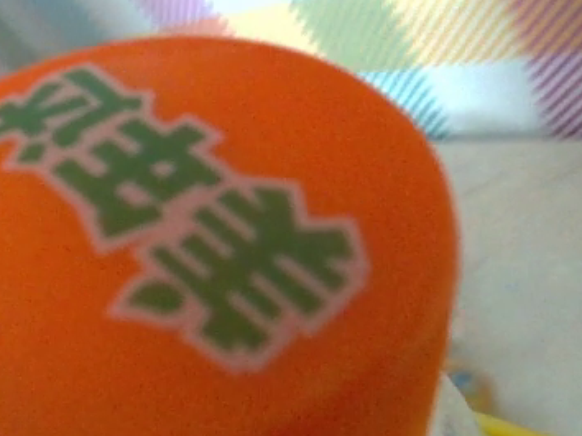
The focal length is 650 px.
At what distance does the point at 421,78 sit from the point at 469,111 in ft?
0.163

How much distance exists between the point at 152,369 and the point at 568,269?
0.456 m

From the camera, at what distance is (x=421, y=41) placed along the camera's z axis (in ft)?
1.700

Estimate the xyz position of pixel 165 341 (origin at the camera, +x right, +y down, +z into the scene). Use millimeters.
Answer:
(-8, 8, 42)

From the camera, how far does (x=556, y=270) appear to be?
1.492 feet

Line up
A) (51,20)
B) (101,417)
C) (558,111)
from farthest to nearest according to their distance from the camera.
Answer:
(51,20) → (558,111) → (101,417)

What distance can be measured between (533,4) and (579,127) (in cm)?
11.9

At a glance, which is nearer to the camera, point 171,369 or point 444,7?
point 171,369

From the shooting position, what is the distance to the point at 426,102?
1.875 ft

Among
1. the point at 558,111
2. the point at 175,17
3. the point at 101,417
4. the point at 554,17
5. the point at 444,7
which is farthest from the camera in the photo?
the point at 175,17

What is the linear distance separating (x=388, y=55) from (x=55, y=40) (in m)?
0.429

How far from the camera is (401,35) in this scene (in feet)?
1.712

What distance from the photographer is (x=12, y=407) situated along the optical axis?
3.9cm

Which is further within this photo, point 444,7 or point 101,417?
point 444,7

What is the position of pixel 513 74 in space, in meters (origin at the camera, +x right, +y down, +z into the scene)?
(0.170, -0.110, 0.505)

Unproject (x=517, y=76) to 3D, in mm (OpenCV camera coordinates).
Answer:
(173, -109, 506)

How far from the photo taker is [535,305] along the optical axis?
1.464ft

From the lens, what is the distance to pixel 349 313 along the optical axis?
4.4 centimetres

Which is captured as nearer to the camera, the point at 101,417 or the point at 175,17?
the point at 101,417

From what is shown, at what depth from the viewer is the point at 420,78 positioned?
55.0 cm

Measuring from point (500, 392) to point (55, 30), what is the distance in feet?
2.022

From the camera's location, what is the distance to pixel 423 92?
564 millimetres
